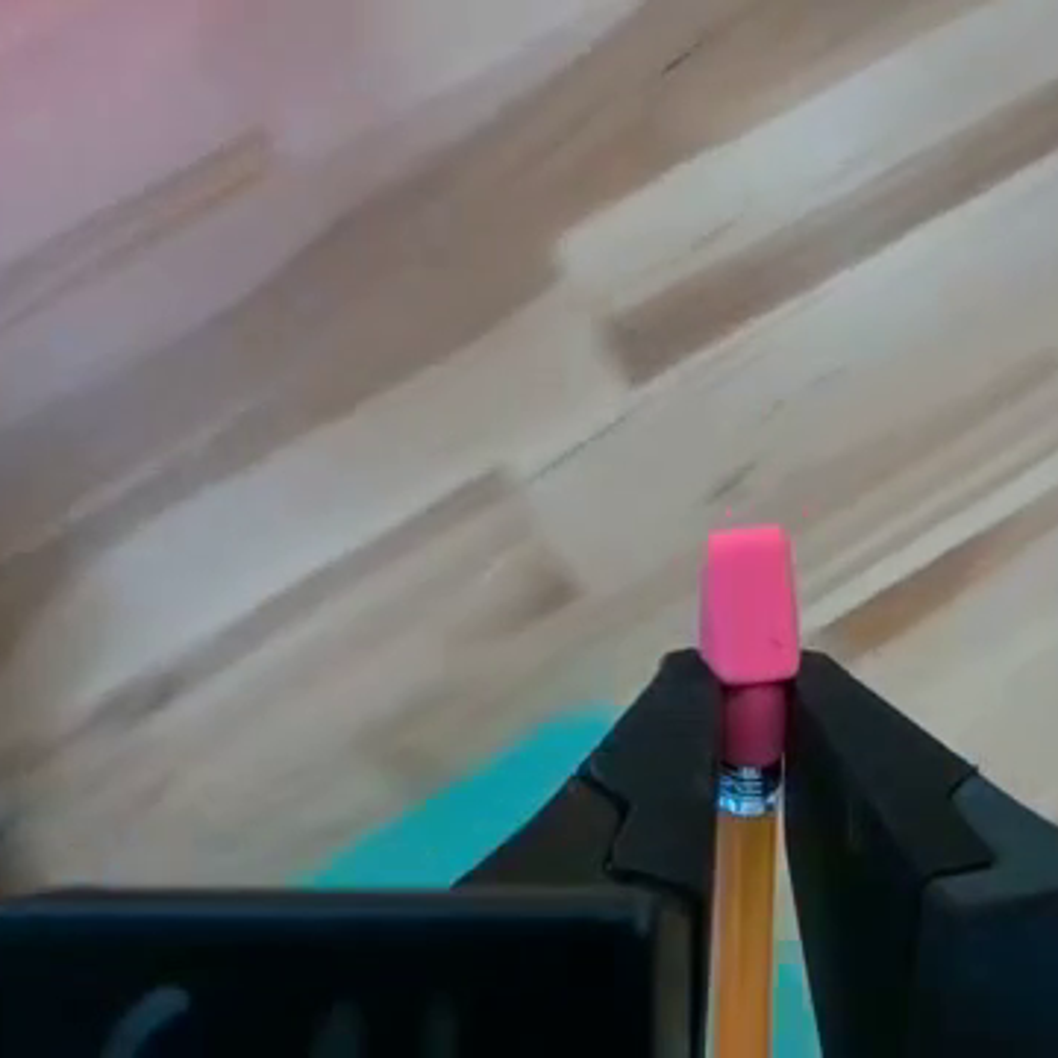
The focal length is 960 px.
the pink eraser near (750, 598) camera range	10.5 centimeters
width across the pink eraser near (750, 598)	1.0 centimeters
